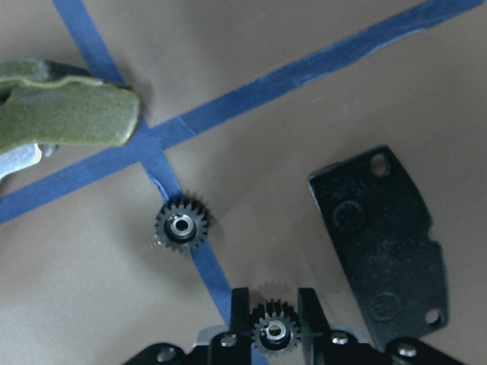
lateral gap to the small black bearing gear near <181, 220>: 39 mm to the left
